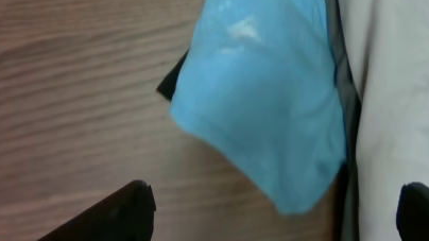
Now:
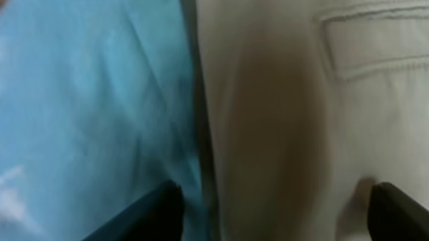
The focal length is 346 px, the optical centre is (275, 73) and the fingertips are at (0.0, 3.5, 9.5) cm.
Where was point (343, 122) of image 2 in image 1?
out of view
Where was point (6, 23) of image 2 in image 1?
out of view
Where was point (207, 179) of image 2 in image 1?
[334, 23]
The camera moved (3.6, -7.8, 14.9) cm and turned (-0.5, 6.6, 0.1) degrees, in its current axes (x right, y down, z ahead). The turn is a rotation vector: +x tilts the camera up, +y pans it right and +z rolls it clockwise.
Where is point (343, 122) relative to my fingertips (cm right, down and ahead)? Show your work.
Match in image 1: out of view, so can't triangulate
Depth ≈ 9.9 cm
Right of the camera = (x - centre x) * depth / focal length = (343 - 275) * 9.9 / 346 = 1.9 cm
Down from the camera = (y - centre y) * depth / focal length = (122 - 73) * 9.9 / 346 = 1.4 cm
From the fingertips = (right, down, depth) - fingertips = (1.9, 1.4, 9.9) - (0.0, 3.5, 9.5) = (1.9, -2.1, 0.4) cm
Between the fingers? maybe
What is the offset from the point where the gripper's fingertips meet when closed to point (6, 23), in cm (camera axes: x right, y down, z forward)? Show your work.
Match in image 1: out of view, so can't triangulate
Depth ≈ 12.2 cm
Right of the camera = (x - centre x) * depth / focal length = (6 - 275) * 12.2 / 346 = -9.5 cm
Down from the camera = (y - centre y) * depth / focal length = (23 - 73) * 12.2 / 346 = -1.8 cm
From the fingertips = (right, down, depth) - fingertips = (-9.5, -1.8, 12.2) - (0.0, 3.5, 9.5) = (-9.5, -5.3, 2.7) cm
Between the fingers? no
